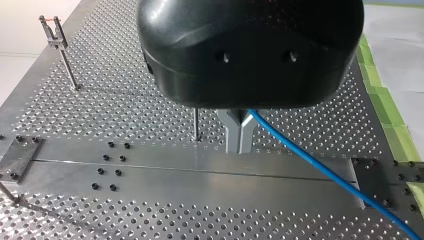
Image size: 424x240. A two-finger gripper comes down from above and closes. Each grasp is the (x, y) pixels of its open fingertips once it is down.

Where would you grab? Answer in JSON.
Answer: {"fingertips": [[33, 29], [75, 33]]}

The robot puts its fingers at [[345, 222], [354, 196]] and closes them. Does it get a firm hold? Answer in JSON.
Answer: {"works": true}

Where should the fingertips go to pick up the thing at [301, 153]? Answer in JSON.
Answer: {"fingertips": [[351, 224], [354, 196]]}

